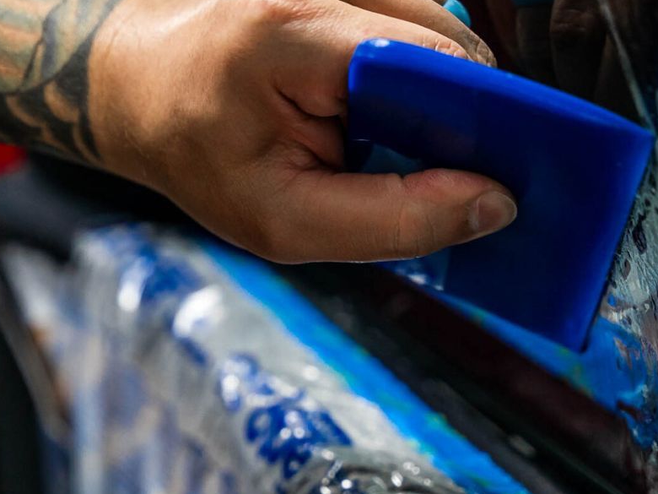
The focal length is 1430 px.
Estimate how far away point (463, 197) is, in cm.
37.8
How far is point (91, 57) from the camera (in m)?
0.446
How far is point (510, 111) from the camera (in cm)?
36.5
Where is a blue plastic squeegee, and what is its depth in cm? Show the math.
Location: (518, 153)
Opposite edges: (369, 42), (606, 282)
Apparent span = √((606 - 369)² + (282 - 42)²) = 337 px
Physical span ≈ 9.0 cm
Distance from the camera = focal length · physical span / apparent span = 1430 · 9.0 / 337 = 38.2 cm
